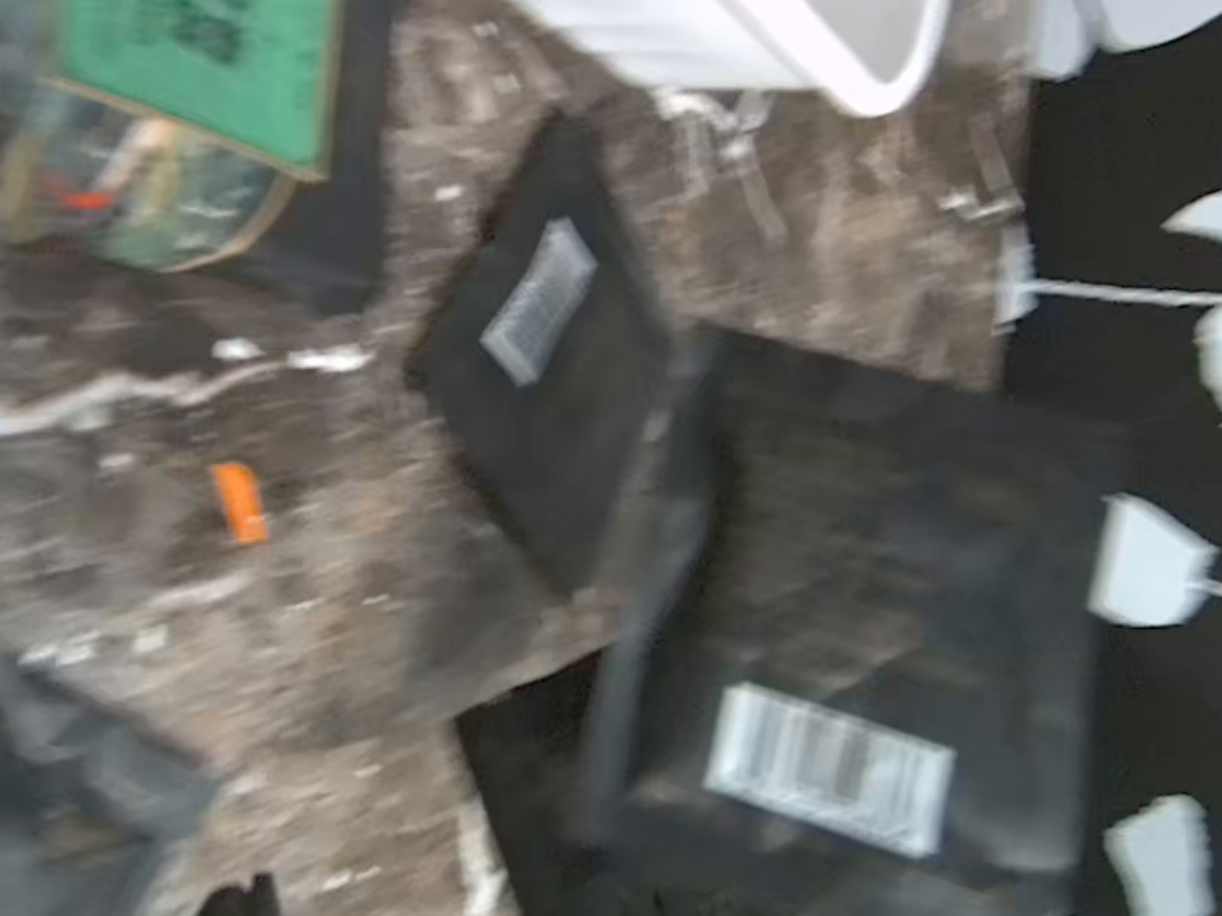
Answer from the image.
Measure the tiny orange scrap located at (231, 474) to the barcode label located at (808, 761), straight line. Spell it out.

one hundred three millimetres

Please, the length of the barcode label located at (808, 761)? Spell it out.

thirty-six millimetres

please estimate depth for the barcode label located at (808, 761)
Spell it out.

one hundred fifty-four millimetres

